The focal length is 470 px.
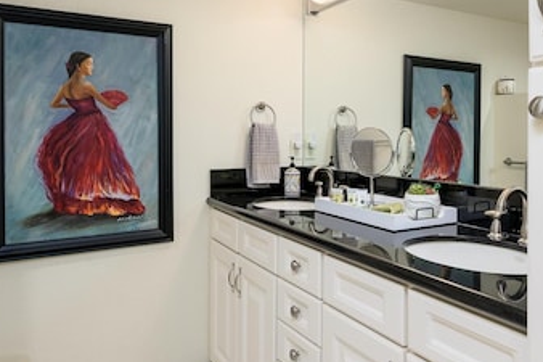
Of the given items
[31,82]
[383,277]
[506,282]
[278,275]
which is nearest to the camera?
[506,282]

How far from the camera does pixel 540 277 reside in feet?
2.53

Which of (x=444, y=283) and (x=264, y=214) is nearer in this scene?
(x=444, y=283)

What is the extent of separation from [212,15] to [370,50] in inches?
34.0

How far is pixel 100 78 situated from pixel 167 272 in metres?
1.02

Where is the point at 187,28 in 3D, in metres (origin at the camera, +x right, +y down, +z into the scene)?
(-0.43, -0.80, 2.48)

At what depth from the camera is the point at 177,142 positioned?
98.8 inches

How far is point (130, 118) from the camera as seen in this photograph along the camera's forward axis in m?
2.37

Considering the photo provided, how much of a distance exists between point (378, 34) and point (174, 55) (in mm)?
1047

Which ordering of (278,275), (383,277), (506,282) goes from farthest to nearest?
(278,275) → (383,277) → (506,282)

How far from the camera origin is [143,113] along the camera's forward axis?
2398 millimetres

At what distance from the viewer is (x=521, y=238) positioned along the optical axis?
1402mm

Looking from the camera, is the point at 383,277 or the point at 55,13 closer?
the point at 383,277

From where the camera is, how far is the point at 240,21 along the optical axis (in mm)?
2601

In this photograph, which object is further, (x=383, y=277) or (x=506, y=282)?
(x=383, y=277)

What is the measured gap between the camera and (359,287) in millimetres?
1356

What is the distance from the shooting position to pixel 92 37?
228cm

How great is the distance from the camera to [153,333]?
2.53 metres

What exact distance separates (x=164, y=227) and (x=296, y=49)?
1.26m

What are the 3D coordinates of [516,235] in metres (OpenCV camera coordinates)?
(0.82, 0.18, 1.51)

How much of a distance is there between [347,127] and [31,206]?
155cm

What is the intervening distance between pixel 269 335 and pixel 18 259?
1188 mm

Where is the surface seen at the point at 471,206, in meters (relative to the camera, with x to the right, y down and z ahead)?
(0.76, 0.10, 1.73)
